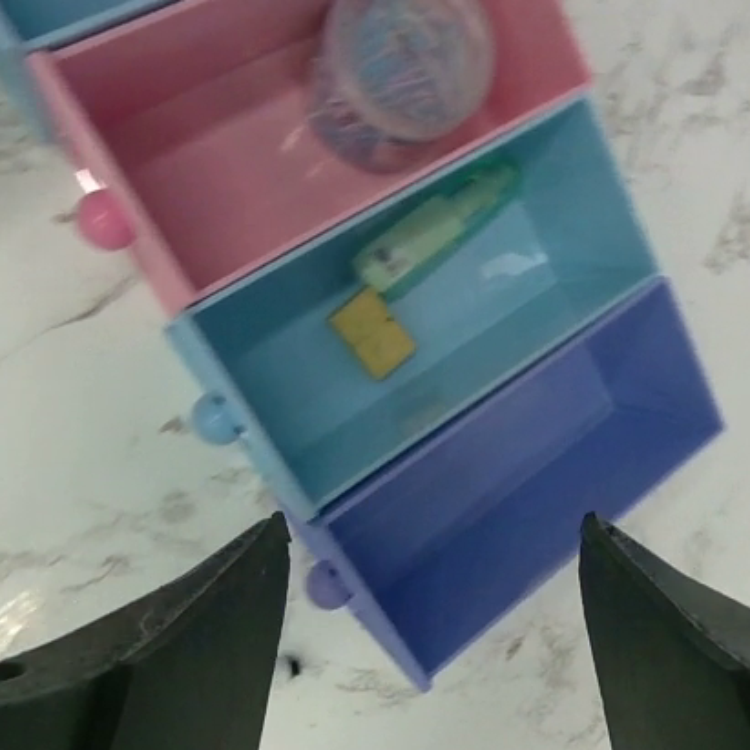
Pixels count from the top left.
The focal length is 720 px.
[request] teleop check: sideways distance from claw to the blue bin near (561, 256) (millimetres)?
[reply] Right: 57 mm
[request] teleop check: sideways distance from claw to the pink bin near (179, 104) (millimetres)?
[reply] Left: 95 mm
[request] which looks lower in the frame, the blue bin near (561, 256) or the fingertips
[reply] The fingertips
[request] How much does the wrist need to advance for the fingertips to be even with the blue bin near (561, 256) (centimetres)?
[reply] Roughly 19.0 cm
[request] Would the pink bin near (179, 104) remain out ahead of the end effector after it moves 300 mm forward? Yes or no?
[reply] No
